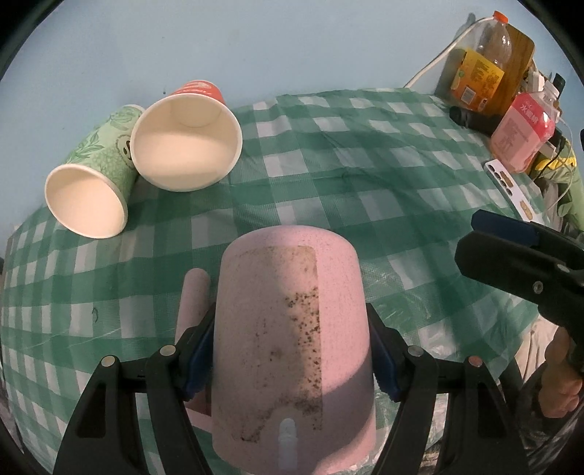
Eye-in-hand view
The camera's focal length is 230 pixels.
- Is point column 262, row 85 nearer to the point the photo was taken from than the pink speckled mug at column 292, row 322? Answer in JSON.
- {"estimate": false}
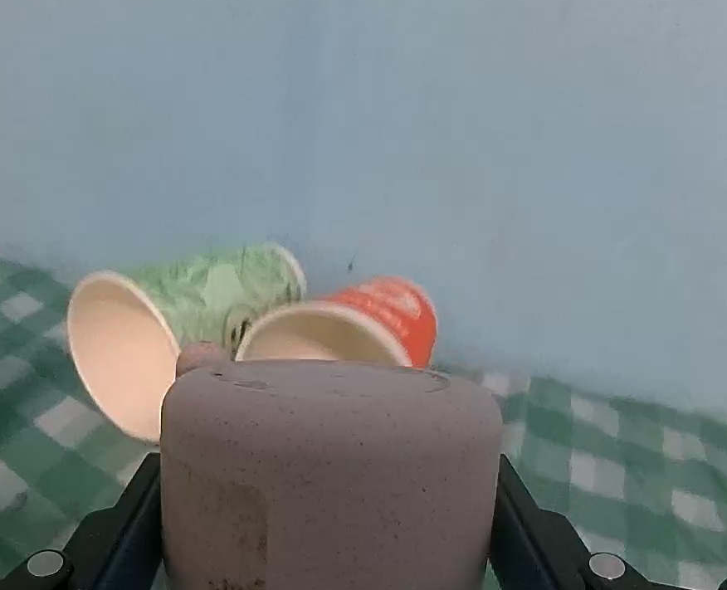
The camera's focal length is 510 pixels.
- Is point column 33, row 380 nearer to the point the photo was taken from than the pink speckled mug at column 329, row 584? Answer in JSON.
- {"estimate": false}
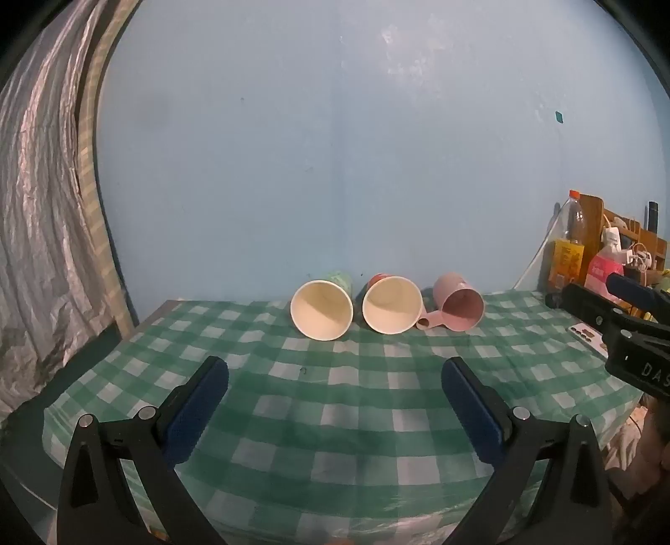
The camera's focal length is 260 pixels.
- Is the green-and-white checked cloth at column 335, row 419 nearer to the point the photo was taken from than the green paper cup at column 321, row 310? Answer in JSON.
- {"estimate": true}
